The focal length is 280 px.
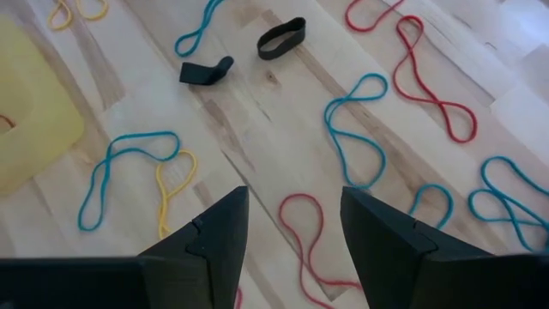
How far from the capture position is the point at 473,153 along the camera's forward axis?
0.818 feet

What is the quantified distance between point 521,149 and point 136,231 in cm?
36.0

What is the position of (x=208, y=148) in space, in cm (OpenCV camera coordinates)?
(-6.4, -0.6, 27.7)

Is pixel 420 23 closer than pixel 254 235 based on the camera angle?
No

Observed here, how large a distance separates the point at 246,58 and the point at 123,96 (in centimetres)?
14.0

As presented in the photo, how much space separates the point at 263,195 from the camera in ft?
0.86

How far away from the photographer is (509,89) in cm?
25.8

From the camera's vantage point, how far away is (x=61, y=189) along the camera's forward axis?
285 mm

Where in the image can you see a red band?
(305, 231)

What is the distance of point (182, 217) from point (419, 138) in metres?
0.23

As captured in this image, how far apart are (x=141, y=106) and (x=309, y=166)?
0.19 metres

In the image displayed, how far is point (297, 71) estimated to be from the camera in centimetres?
28.5

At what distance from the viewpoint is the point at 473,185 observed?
0.24m

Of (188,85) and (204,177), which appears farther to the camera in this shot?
(188,85)

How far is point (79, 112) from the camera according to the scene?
30.1 cm

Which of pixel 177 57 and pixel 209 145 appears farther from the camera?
pixel 177 57

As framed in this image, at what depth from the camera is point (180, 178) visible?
0.896 feet

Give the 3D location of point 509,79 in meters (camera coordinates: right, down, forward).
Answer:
(0.222, -0.071, 0.260)
